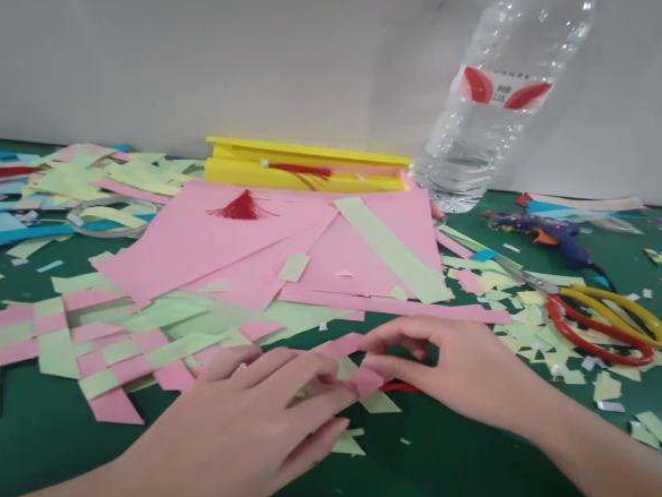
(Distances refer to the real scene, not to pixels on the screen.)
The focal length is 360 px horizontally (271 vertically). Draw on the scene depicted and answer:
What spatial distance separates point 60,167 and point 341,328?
41.3cm

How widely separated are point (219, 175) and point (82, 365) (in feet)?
1.037

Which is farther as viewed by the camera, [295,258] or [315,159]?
[315,159]

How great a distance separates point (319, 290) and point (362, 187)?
226mm

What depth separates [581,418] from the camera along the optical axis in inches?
6.63

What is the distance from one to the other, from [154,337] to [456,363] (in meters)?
0.212

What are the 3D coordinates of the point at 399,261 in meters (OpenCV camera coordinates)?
(0.072, 0.019, 0.365)

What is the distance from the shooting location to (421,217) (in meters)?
0.426

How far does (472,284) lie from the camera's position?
1.157ft

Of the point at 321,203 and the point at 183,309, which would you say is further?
the point at 321,203

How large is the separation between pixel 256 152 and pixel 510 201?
1.225ft

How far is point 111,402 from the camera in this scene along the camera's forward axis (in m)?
0.220

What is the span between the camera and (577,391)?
25.6 centimetres

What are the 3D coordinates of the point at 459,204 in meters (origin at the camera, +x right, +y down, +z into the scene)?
(0.173, -0.076, 0.474)

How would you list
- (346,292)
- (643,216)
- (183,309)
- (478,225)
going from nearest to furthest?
(183,309) → (346,292) → (478,225) → (643,216)

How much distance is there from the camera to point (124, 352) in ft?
0.814

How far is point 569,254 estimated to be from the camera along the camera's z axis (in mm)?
394

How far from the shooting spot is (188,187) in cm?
44.7

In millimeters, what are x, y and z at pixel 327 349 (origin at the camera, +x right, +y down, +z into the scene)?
(-2, 103, 267)

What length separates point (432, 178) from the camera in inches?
17.54

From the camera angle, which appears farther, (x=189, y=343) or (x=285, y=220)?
(x=285, y=220)

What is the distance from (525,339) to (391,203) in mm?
258

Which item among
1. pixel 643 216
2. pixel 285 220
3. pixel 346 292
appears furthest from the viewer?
pixel 643 216
